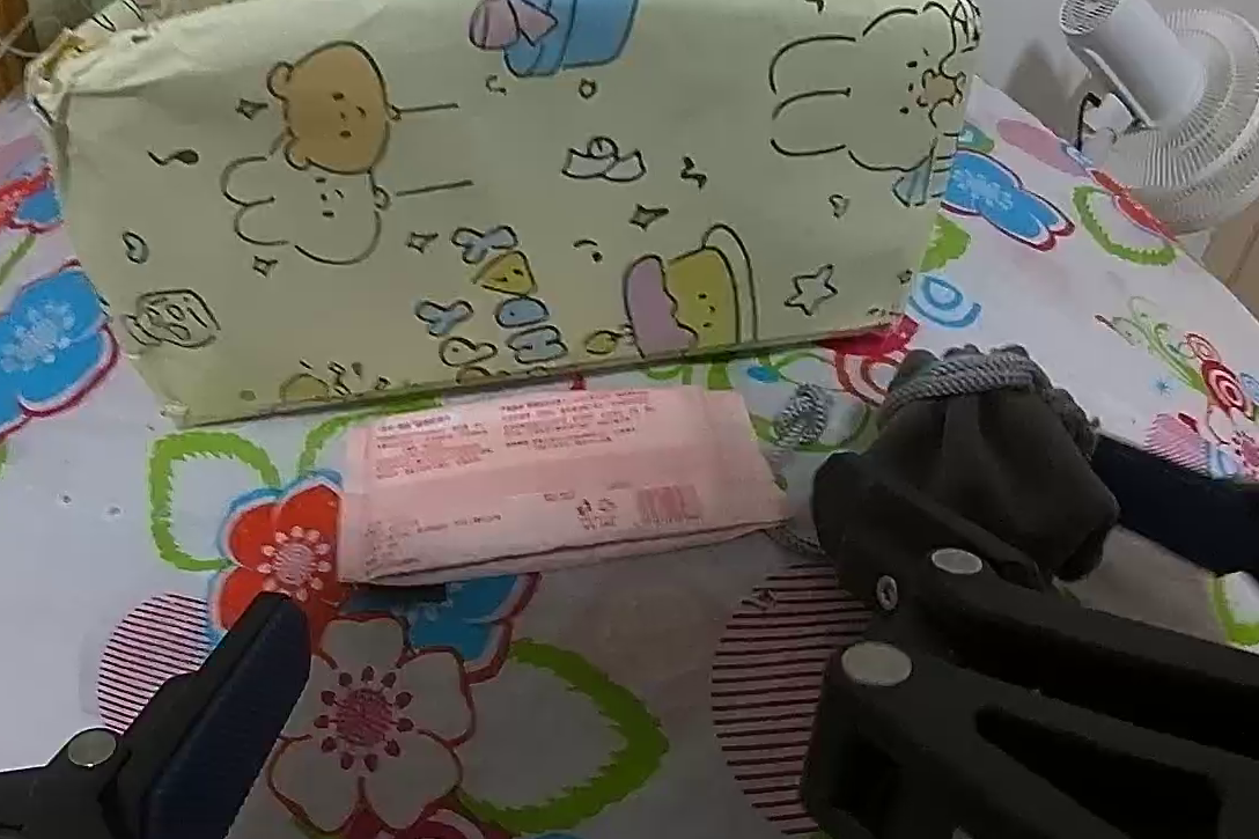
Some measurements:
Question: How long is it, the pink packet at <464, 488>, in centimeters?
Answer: 9 centimeters end to end.

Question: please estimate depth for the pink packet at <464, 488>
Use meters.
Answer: 0.14 meters or so.

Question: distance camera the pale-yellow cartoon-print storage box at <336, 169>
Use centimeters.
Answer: About 12 centimeters.

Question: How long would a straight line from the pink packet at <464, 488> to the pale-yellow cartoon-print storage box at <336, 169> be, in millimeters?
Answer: They're about 67 millimeters apart.

